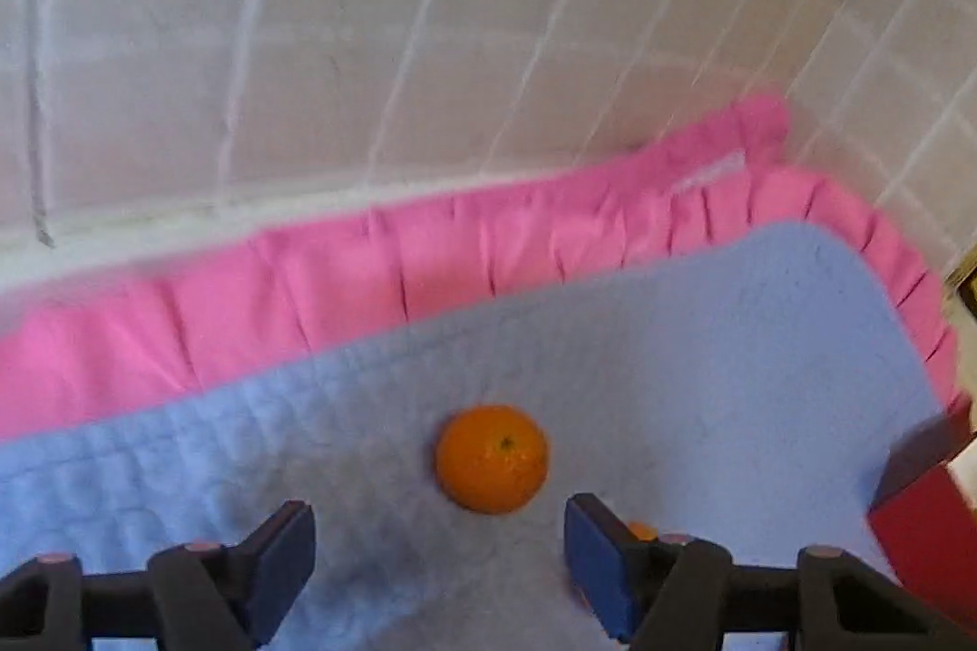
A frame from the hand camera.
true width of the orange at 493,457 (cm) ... 4.2
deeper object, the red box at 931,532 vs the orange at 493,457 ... red box
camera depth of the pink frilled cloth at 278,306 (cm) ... 26.3
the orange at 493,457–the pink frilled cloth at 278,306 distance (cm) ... 10.3
